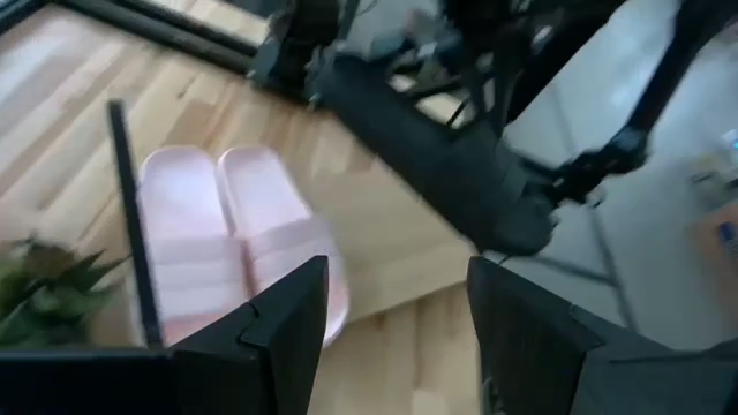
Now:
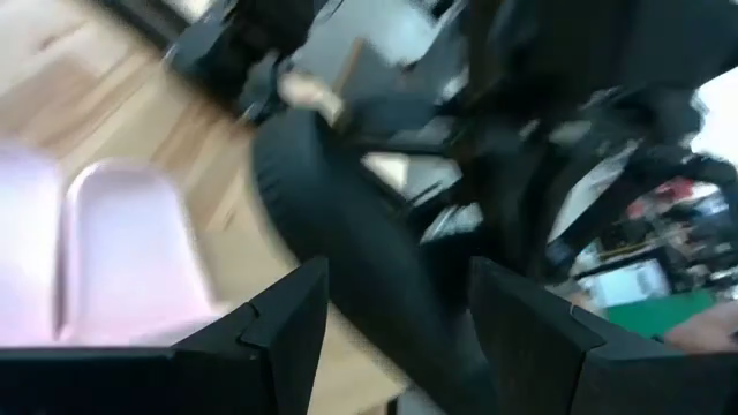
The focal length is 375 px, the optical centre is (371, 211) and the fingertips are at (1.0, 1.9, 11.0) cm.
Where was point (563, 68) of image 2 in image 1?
out of view
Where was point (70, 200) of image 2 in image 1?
[220, 171]
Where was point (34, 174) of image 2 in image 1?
[197, 162]
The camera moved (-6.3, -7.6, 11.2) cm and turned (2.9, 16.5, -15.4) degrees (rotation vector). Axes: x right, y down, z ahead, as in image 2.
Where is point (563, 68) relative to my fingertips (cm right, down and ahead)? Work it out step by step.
In image 1: out of view, so can't triangulate
Depth by eye ≈ 15.7 cm
Right of the camera = (x − centre x) × depth ÷ focal length = (563 − 371) × 15.7 ÷ 375 = 8.0 cm
Down from the camera = (y − centre y) × depth ÷ focal length = (68 − 211) × 15.7 ÷ 375 = -6.0 cm
From the fingertips = (right, down, depth) − fingertips = (8.0, -6.0, 15.7) − (1.0, 1.9, 11.0) = (7.0, -7.9, 4.7) cm
Between the fingers? no
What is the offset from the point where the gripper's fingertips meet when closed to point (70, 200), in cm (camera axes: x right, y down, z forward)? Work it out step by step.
In image 1: (220, 171)
Lens distortion: small
Without the rotation = (220, 171) rotated by (-2.9, -16.5, 15.4) degrees = (94, 124)
Disparity in y = 124 − 200 = -76 px
Pixels from centre = 124 − 211 = -87 px
Depth = (focal length × move down − pixels from centre × move ahead) ÷ disparity = (375 × (-7.6) − (-87) × 11.2) ÷ (-76) = (-2850 − (-974.4)) ÷ (-76) = -1875.6 ÷ (-76) = 24.7 cm
Right of the camera ≈ -20.1 cm
Down from the camera ≈ -0.7 cm
From the fingertips = (right, down, depth) − fingertips = (-20.1, -0.7, 24.7) − (1.0, 1.9, 11.0) = (-21.1, -2.6, 13.7) cm
Between the fingers? no
